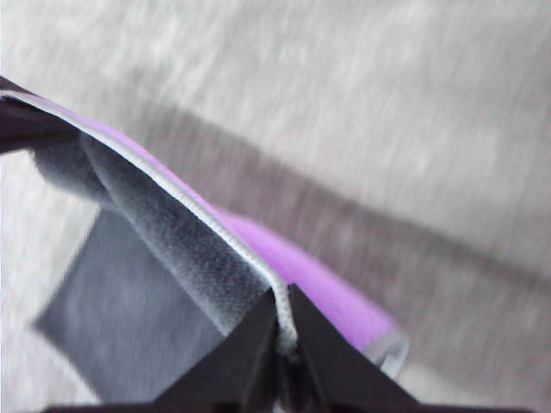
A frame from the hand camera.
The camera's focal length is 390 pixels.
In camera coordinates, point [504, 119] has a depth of 0.16m.
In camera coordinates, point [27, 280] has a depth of 0.32m.
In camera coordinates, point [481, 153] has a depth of 0.16m.
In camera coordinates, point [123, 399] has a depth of 0.23m.
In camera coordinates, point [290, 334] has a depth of 0.10m.
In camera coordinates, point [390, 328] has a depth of 0.16m.
